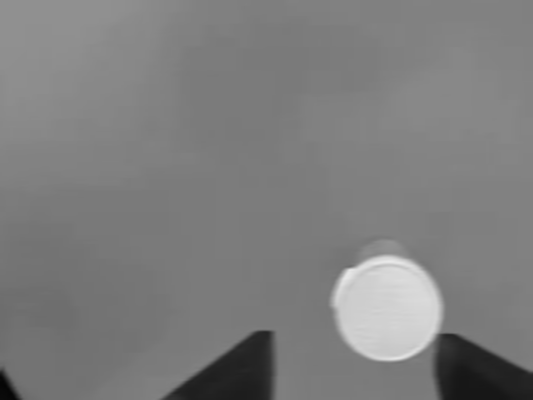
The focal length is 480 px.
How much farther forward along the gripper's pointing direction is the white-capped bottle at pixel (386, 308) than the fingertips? 19 millimetres
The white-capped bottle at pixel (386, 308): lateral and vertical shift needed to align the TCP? 9 millimetres right and 3 millimetres up
